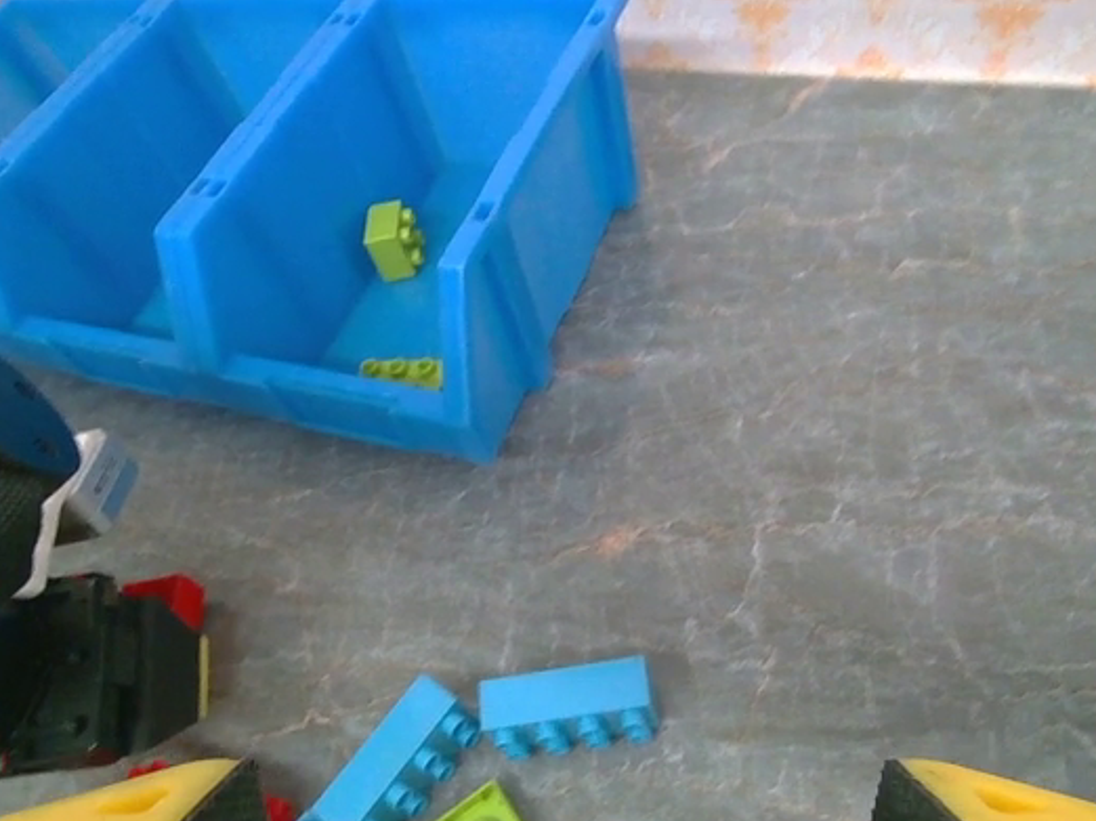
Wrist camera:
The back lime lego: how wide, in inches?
1.3
